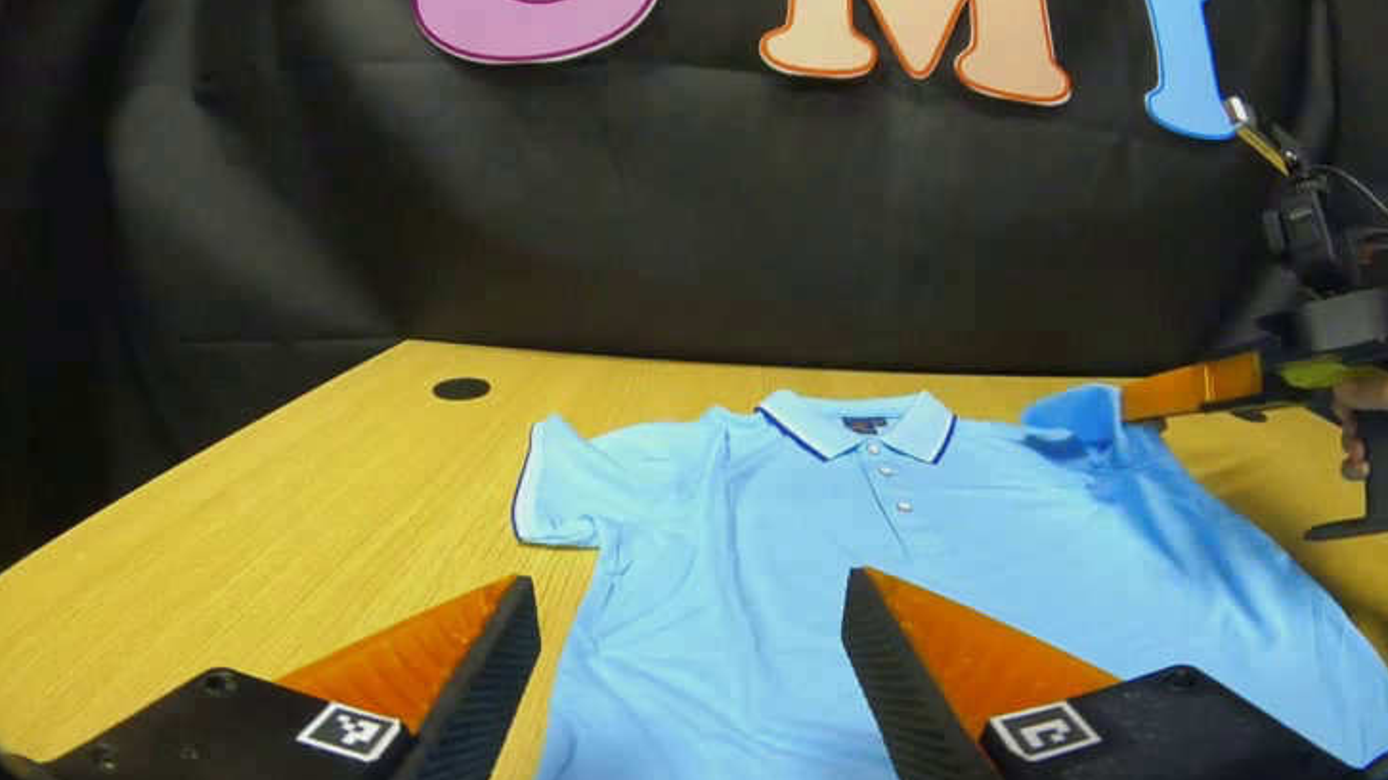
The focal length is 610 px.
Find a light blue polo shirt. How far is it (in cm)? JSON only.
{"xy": [1069, 490], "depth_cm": 36.0}
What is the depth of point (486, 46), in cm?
52.9
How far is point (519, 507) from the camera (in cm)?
33.9
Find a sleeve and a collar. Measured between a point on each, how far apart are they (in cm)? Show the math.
Sleeve: pixel (601, 484), depth ≈ 37.8 cm
Collar: pixel (916, 433), depth ≈ 44.9 cm
Difference across the image ≈ 23.3 cm
Depth difference = 44.9 − 37.8 = 7.1 cm
Distance = √(difference across the image² + depth difference²) = √(23.3² + 7.1²) = 24.4 cm
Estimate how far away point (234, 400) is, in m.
0.62
